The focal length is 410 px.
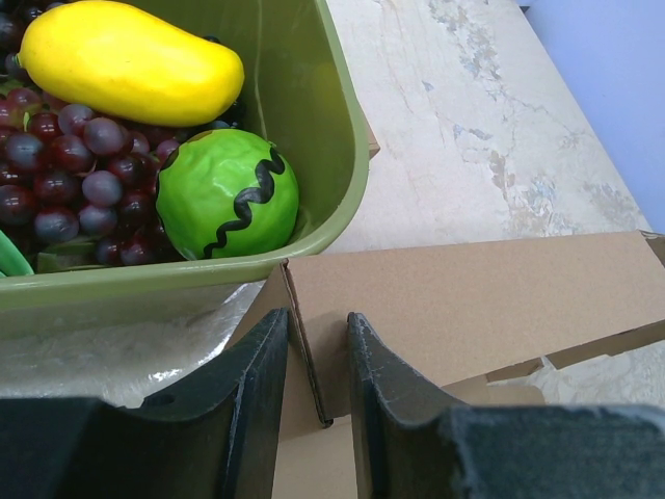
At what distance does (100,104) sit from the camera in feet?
0.750

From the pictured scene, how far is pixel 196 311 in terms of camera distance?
0.291 meters

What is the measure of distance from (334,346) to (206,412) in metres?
0.081

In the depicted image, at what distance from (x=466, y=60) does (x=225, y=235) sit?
52.4 cm

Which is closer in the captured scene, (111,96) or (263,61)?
(111,96)

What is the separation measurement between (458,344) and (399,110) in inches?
15.21

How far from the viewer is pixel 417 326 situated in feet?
0.502

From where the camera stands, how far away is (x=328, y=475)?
29.6 centimetres

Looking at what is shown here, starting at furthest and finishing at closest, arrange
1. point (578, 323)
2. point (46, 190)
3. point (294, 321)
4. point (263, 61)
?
1. point (263, 61)
2. point (46, 190)
3. point (578, 323)
4. point (294, 321)

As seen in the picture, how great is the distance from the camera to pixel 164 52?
0.762 feet

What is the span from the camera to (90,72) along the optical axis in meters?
0.217

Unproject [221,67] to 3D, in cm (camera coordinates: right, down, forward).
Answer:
(-7.3, -11.5, 24.9)

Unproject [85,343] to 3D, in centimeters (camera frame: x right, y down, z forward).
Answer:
(-16.8, 6.0, 26.6)

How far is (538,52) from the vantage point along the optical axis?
69.6cm

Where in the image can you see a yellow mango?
(130, 63)

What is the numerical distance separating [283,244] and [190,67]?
0.120 meters

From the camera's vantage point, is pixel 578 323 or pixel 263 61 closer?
pixel 578 323

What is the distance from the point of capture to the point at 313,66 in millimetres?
233
